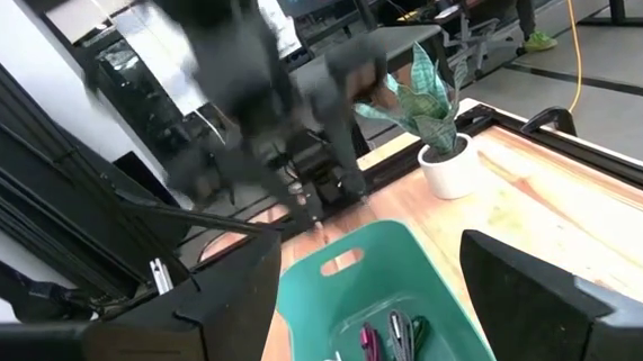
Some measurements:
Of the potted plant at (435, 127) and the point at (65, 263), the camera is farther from the point at (65, 263).
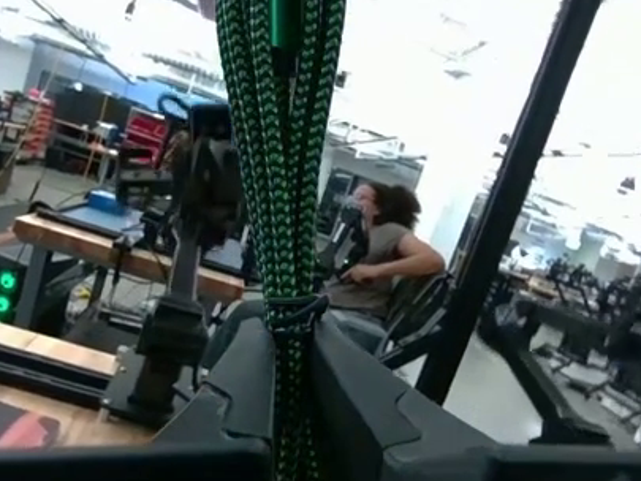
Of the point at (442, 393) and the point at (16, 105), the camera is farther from the point at (16, 105).
